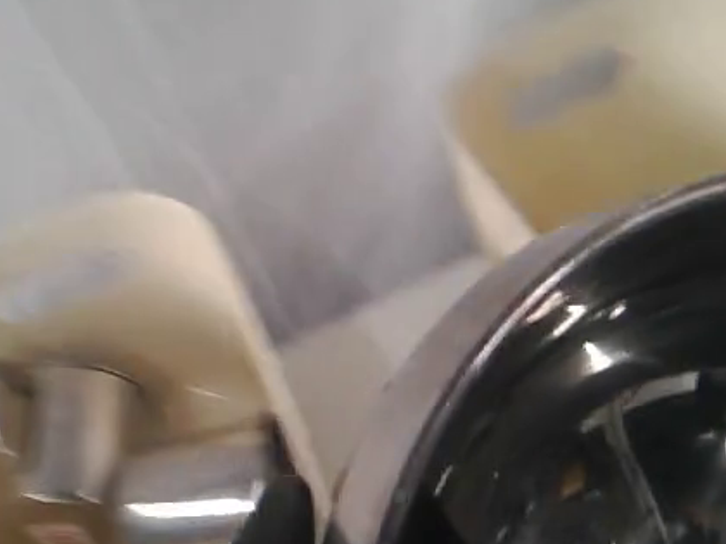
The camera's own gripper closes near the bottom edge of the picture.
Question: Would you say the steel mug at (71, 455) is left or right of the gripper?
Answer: Left.

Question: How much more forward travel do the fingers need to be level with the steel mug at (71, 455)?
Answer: About 11.3 inches.

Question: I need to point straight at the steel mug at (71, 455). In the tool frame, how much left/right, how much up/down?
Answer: Left by 5.4 inches and down by 6.0 inches.

